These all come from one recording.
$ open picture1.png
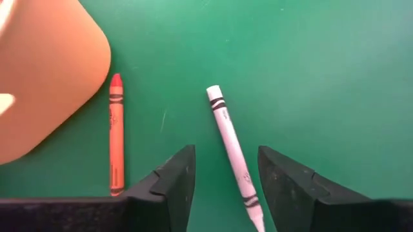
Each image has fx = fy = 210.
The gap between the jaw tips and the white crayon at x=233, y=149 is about 0.7 inches.
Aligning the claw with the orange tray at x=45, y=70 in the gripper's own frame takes 3.3 inches left and 1.7 inches up.
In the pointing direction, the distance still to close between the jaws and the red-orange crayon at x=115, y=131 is 1.1 inches.
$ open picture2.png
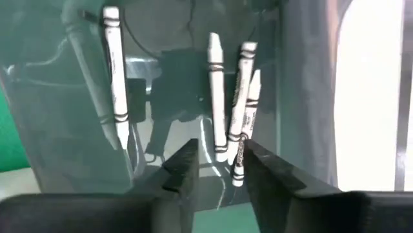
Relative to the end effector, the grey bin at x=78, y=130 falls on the left.
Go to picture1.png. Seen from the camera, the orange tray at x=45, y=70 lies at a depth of 3.6 inches.
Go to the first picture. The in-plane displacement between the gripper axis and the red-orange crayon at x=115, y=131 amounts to 2.8 inches left and 0.0 inches up.
